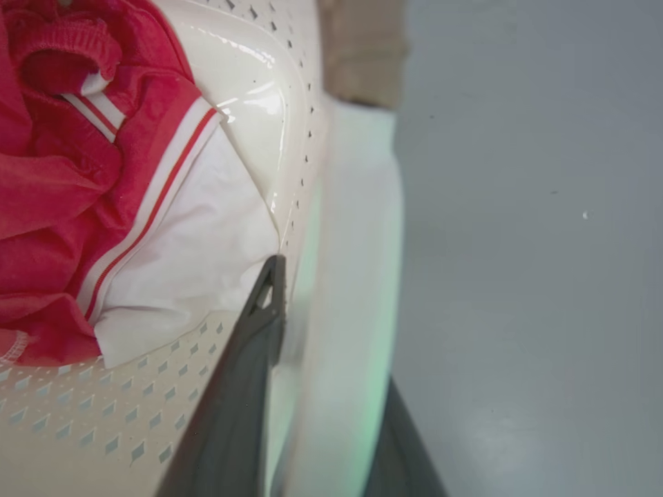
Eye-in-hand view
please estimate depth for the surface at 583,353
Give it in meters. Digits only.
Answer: 0.239
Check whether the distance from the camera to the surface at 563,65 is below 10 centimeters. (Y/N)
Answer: N
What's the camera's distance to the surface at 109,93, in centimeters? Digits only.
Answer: 19.0
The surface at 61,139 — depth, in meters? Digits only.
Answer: 0.182
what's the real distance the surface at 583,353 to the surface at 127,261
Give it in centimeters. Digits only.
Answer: 30.6
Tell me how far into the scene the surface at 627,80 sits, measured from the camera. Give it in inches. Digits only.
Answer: 7.6
